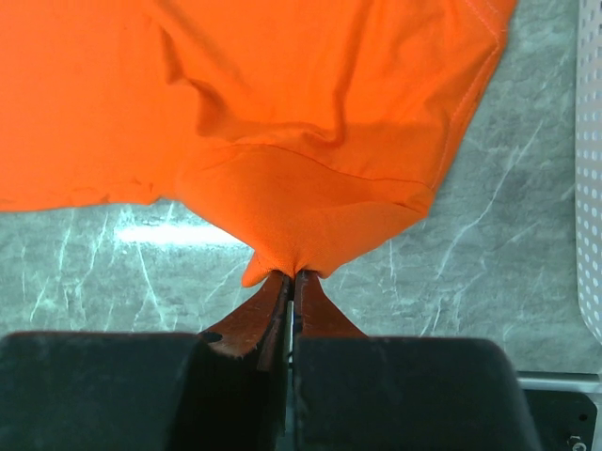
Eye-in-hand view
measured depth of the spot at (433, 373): 31mm
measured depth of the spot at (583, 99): 224mm
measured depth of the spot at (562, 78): 244mm
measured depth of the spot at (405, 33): 243mm
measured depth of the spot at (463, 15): 236mm
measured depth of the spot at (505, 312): 283mm
